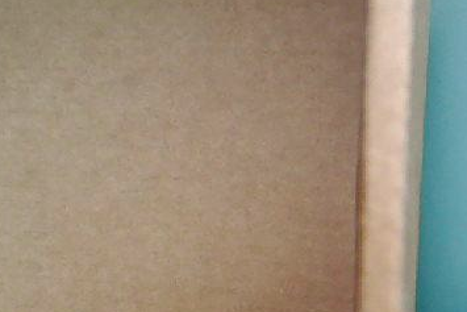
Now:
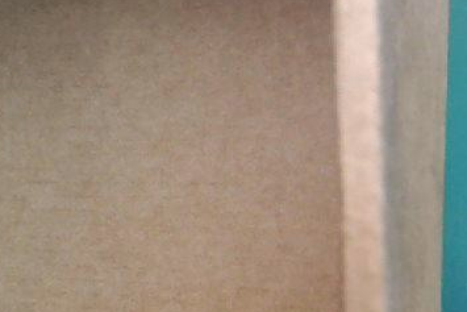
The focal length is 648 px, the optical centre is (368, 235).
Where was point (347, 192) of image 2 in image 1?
moved
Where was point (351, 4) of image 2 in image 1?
moved
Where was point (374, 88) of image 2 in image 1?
moved
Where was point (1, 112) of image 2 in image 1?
out of view
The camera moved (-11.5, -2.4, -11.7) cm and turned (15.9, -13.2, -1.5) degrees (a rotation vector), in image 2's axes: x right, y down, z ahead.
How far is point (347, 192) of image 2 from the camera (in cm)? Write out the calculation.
In image 1: it moved, so can't triangulate
Depth by eye ≈ 8.0 cm
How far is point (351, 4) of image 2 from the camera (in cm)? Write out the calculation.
In image 1: it moved, so can't triangulate
Depth by eye ≈ 7.7 cm
